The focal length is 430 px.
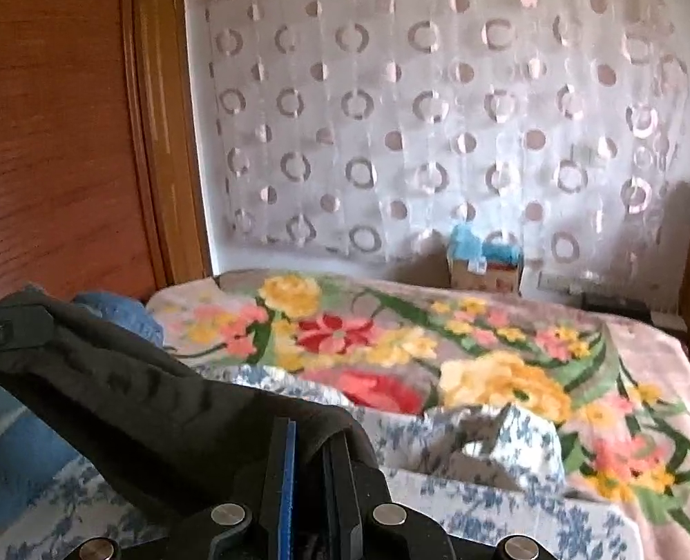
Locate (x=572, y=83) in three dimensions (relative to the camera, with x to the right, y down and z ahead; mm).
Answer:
(956, -843, 1503)

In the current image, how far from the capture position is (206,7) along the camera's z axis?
179.7 centimetres

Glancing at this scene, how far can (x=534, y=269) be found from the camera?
1.822 metres

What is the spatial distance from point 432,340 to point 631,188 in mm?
1278

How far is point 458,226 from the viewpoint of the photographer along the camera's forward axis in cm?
190.7

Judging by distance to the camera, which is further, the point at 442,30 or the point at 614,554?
the point at 442,30

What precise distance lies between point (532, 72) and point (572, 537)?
1802mm

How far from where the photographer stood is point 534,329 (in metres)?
1.098

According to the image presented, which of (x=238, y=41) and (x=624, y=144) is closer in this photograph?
(x=624, y=144)

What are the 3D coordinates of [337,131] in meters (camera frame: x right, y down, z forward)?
(-0.026, -0.681, 1.905)

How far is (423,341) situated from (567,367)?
365 millimetres

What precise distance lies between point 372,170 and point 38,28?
1479mm

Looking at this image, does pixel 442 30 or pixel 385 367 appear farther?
pixel 442 30

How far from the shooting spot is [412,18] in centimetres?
160.7

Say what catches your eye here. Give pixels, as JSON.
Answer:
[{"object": "pants", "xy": [144, 401]}]

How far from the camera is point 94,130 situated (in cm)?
96.0

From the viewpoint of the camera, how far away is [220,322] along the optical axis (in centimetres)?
109.9

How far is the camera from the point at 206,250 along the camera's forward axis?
230.6 cm
